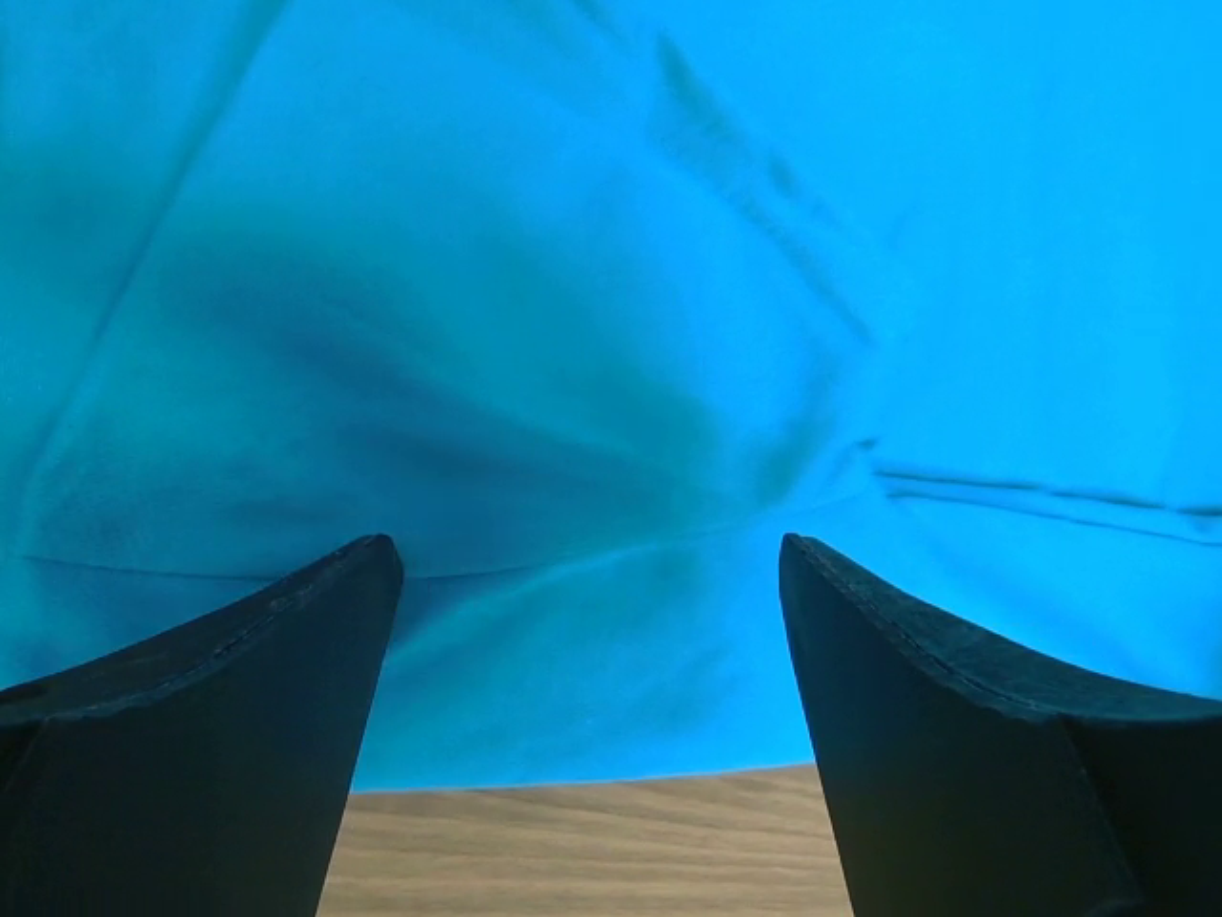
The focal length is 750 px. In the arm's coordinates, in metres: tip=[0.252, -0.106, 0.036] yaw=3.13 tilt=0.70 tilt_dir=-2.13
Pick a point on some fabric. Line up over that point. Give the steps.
Fabric: at (579, 297)
Going straight down, the gripper lands at: (546, 509)
Offset right in the image: about 0.007 m
Offset up in the image: about 0.047 m
Image right, in the arm's axes = (cos(yaw), sin(yaw)) = (cos(3.13), sin(3.13)) = (-1.000, 0.012)
Image up, in the arm's axes = (-sin(yaw), cos(yaw)) = (-0.012, -1.000)
Move = offset right * image right + offset up * image up = 0.007 * (-1.000, 0.012) + 0.047 * (-0.012, -1.000) = (-0.008, -0.047) m
New position = tip + move = (0.252, -0.106) + (-0.008, -0.047) = (0.244, -0.153) m
Distance to move = sqrt((-0.008)^2 + (-0.047)^2) = 0.048 m
Lined up before the move (within 0.02 m)? 0.048 >= 0.02, so no
